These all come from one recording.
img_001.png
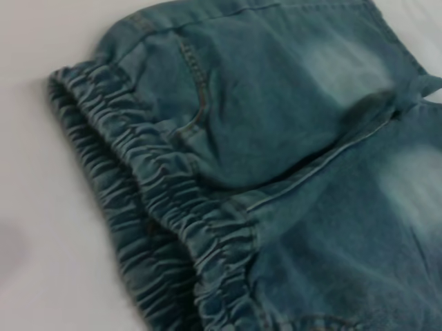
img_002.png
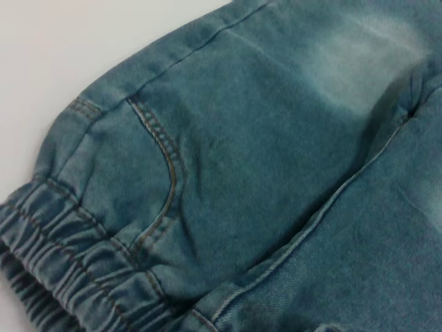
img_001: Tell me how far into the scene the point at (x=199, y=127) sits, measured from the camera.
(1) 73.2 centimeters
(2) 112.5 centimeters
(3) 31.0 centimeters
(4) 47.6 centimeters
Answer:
3
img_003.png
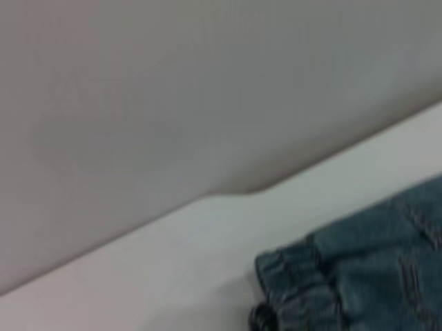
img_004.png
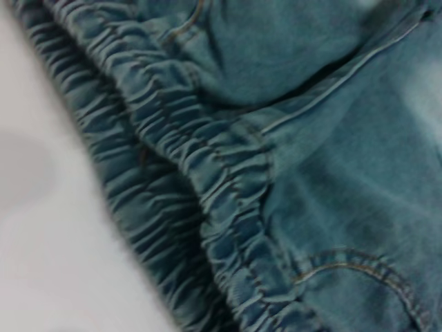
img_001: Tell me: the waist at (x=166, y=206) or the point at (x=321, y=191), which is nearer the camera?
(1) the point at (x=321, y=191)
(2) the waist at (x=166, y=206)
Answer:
2
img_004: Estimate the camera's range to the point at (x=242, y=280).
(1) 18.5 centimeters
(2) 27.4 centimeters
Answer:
1
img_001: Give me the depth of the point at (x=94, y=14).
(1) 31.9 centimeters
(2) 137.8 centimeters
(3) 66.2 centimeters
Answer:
1
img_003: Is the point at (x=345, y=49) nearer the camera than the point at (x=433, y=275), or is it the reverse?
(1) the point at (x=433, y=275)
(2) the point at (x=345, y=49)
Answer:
1
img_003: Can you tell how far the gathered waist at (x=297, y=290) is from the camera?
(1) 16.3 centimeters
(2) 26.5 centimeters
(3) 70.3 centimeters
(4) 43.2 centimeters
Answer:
2
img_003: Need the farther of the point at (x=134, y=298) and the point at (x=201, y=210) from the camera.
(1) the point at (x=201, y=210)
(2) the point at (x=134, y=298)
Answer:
1
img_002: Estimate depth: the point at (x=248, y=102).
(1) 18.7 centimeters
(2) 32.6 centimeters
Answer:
2
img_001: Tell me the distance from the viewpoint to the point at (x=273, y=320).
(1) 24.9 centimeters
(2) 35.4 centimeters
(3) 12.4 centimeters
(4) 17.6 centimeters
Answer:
1
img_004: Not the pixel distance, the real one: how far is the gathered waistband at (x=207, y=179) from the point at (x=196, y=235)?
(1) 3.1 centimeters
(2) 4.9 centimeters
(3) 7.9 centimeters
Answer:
1
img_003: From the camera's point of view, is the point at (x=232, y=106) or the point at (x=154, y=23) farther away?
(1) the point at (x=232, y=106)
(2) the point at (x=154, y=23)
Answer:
1
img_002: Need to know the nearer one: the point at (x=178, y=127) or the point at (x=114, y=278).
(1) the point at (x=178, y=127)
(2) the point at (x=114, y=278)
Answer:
2
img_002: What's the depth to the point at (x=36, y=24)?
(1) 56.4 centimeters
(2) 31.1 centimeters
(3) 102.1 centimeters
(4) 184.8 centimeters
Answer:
2
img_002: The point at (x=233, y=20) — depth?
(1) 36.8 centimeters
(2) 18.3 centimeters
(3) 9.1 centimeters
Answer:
1
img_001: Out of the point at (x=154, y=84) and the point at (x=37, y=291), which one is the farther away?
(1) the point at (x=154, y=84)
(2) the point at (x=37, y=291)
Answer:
1
